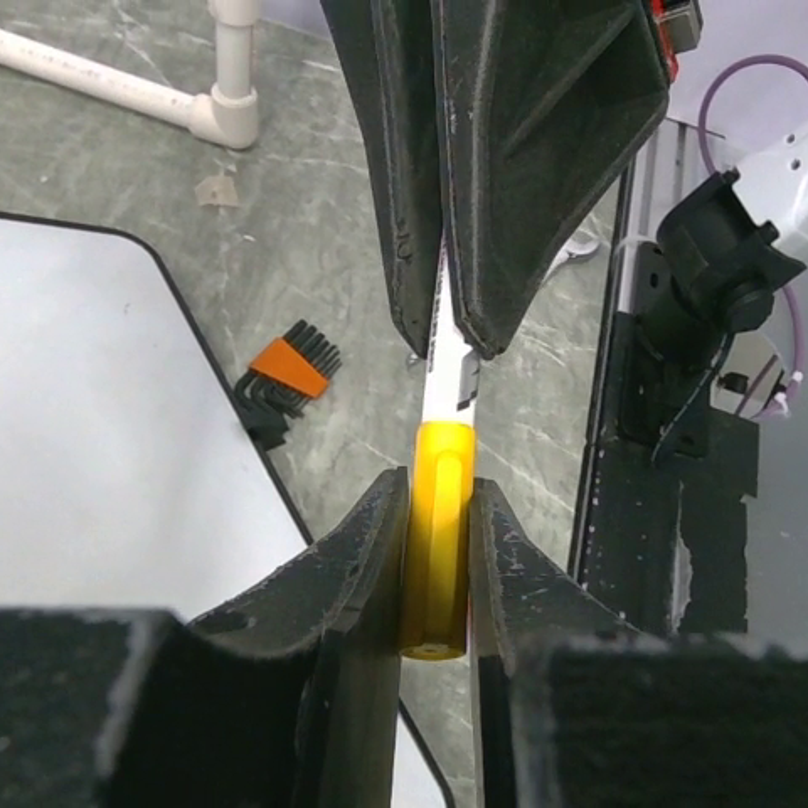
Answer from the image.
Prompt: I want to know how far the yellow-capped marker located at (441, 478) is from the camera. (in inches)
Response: 5.0

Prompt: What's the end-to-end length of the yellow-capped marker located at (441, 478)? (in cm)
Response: 6.5

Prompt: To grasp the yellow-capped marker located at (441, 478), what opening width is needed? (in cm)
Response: 1.1

